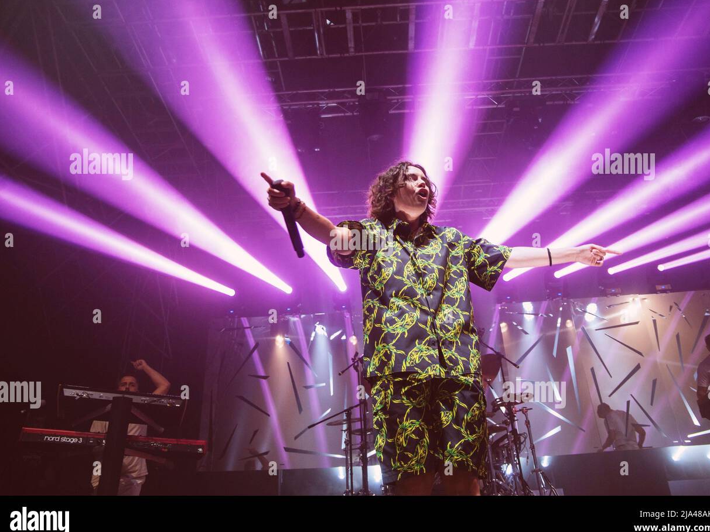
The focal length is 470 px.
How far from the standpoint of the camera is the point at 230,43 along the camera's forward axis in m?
6.09

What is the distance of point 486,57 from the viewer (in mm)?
6329

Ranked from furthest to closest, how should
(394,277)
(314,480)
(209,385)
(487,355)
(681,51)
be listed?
(209,385) → (314,480) → (681,51) → (487,355) → (394,277)

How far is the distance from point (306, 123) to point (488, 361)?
4.21 m

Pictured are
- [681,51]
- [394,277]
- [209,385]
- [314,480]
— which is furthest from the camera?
[209,385]

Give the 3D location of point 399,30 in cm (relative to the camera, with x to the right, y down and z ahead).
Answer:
(58, -304, 612)

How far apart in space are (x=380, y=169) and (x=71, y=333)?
5031 mm

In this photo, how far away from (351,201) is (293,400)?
3845mm

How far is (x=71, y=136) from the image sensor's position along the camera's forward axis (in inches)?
221

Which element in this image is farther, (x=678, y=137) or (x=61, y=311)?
(x=678, y=137)

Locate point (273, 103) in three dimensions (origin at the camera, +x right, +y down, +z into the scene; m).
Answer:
(-1.16, -2.30, 6.77)

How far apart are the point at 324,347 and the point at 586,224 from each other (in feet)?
18.7

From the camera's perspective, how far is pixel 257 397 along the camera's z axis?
28.7ft

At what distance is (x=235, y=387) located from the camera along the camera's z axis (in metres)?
8.83

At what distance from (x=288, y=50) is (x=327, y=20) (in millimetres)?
702

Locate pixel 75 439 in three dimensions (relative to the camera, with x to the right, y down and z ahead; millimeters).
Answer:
(-2160, 1343, 3700)

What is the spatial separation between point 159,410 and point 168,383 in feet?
8.54

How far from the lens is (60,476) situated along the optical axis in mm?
5089

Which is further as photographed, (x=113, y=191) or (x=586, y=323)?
(x=586, y=323)

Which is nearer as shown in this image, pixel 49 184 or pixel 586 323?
pixel 49 184

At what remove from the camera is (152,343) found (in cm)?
756

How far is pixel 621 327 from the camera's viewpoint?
8.84 meters

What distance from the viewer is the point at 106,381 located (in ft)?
21.5
